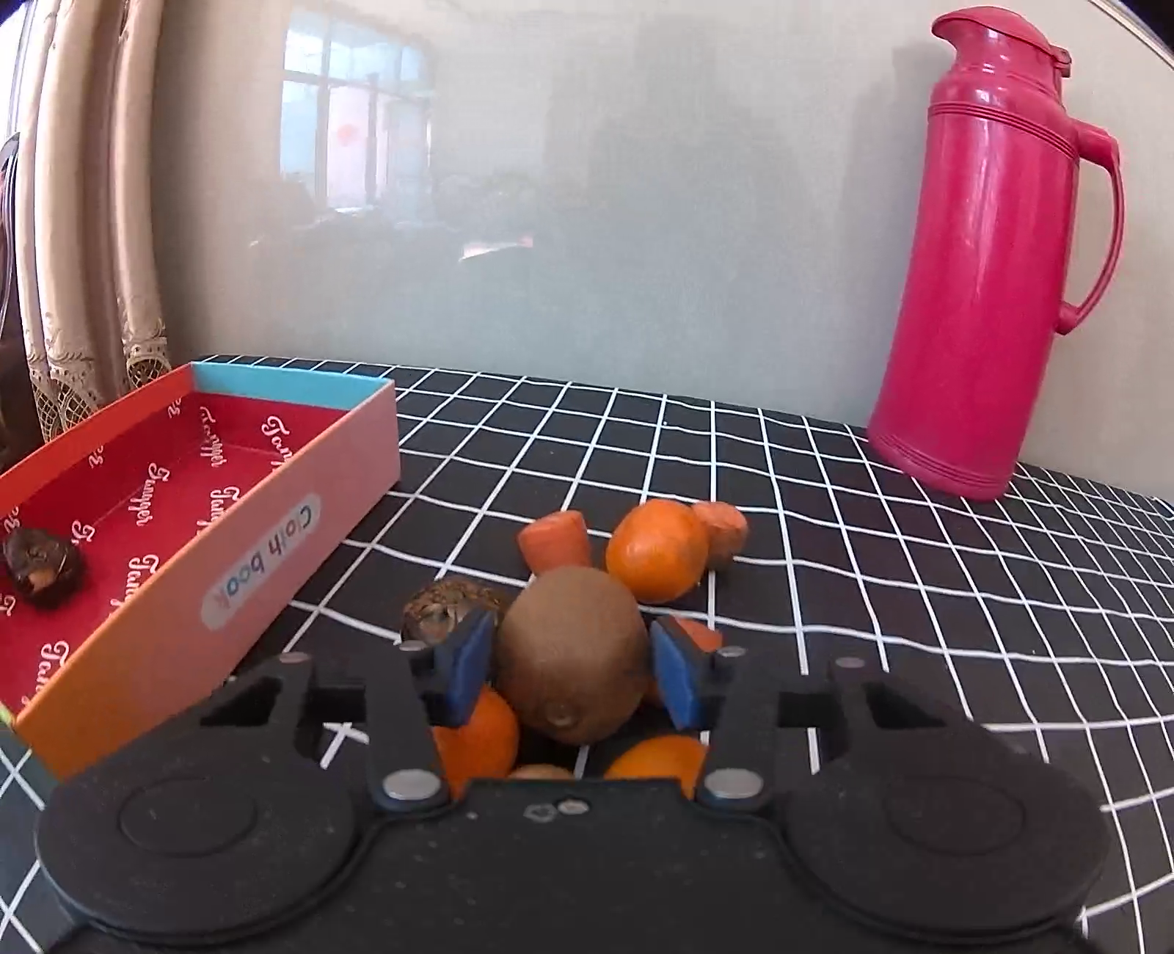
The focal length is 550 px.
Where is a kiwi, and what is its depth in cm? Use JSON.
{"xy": [572, 641], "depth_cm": 12.3}
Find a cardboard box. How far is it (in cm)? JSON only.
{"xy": [202, 494], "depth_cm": 25.0}
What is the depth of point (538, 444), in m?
0.330
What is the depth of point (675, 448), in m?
0.340
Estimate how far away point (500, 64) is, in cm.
33.9
